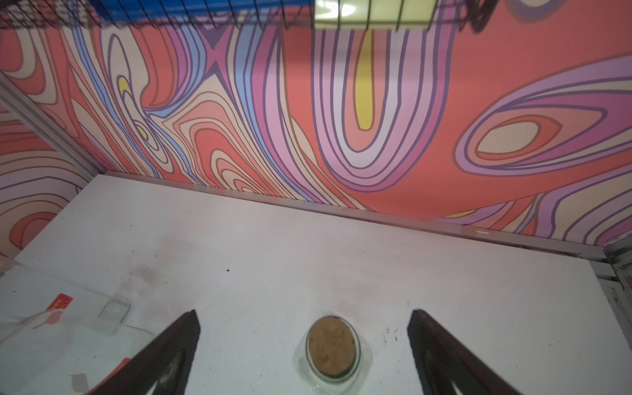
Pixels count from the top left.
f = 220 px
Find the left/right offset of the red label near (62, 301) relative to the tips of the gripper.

Left 0.336 m

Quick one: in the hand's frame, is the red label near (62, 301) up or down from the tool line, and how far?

Down 0.168 m

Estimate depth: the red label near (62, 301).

0.305 m

